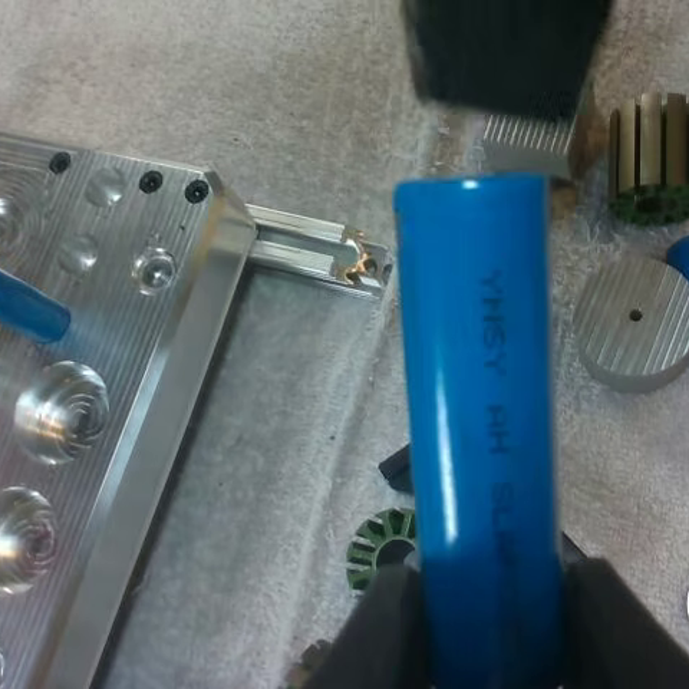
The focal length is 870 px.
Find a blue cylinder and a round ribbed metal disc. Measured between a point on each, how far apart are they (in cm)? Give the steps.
Blue cylinder: at (474, 287), depth: about 8.2 cm
Round ribbed metal disc: at (636, 312), depth: about 33.6 cm
Gap across the image: about 6.8 cm
Depth gap = 33.6 - 8.2 = 25.4 cm
Total distance = sqrt(gap across the image^2 + depth gap^2) = sqrt(6.8^2 + 25.4^2) = 26.3 cm
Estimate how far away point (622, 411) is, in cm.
34.9
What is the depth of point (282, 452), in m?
0.370
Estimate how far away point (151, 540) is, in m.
0.370
